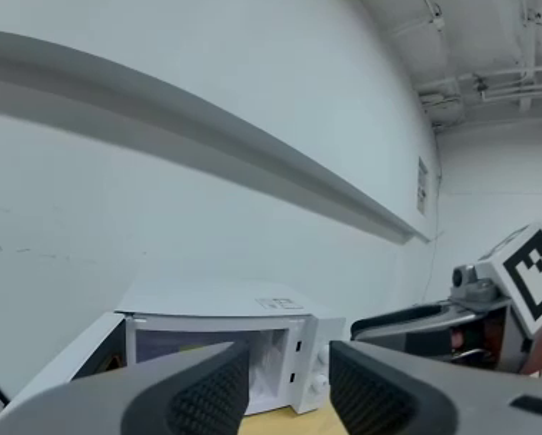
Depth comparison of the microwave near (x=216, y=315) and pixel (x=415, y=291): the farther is pixel (x=415, y=291).
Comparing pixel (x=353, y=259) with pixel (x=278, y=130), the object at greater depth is pixel (x=353, y=259).
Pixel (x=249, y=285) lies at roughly 0.58 metres from the camera.
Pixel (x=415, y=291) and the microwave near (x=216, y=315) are 2.74 metres apart.
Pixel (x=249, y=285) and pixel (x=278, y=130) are 0.54 metres apart.
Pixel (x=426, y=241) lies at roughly 2.29 metres from the camera.
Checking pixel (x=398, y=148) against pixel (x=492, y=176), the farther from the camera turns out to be pixel (x=492, y=176).
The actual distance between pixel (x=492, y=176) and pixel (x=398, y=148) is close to 1.89 metres.
